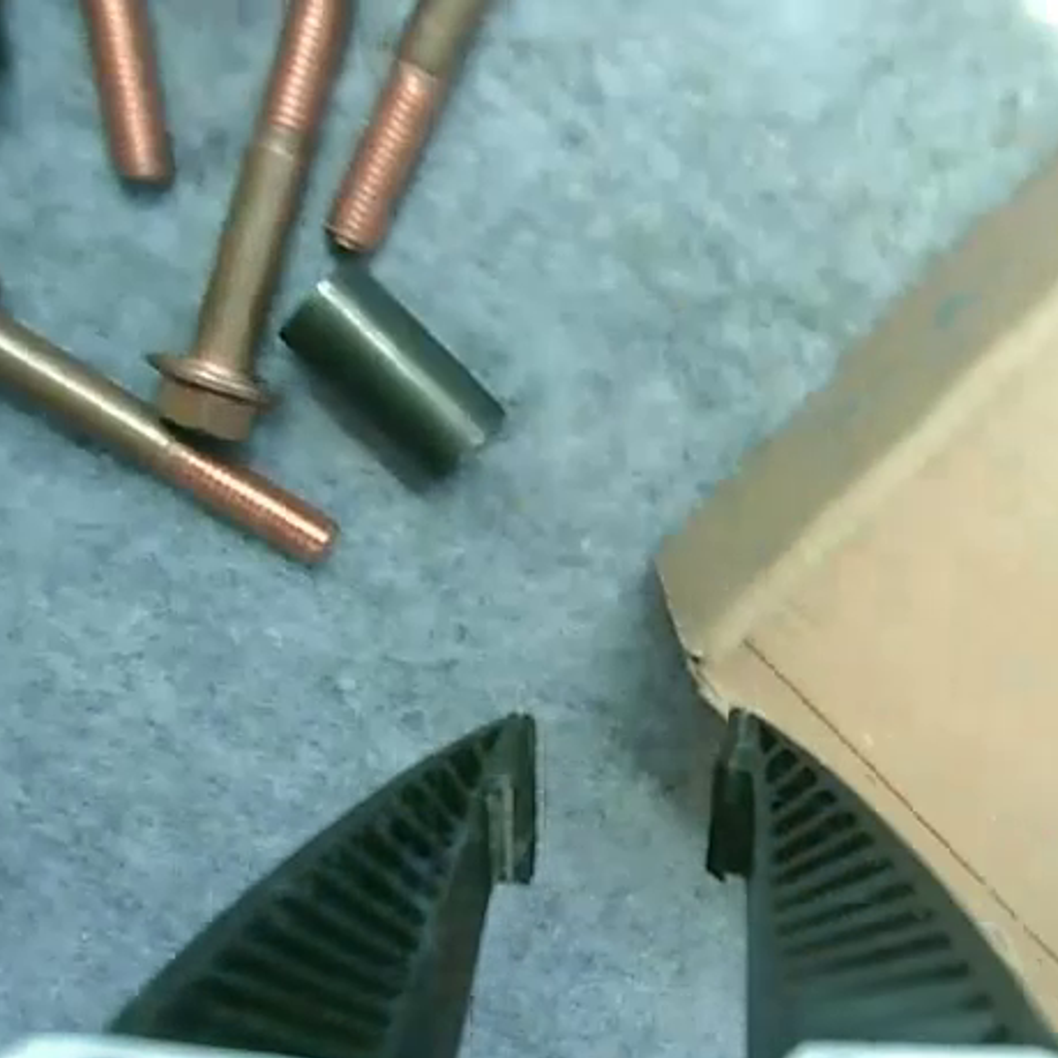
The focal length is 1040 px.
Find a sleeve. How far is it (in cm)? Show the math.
Pixel: (393, 374)
Edges: (310, 291), (476, 451)
Size in the image = √((476 - 310)² + (451 - 291)²) = 231 px
Actual size ≈ 3.5 cm
Distance = focal length · actual size / size in the image = 1040 · 3.5 / 231 = 15.8 cm
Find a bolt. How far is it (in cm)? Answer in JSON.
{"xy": [97, 404], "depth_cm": 16.6}
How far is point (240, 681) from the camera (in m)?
0.188
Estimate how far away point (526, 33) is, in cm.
16.6
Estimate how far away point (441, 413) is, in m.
0.165
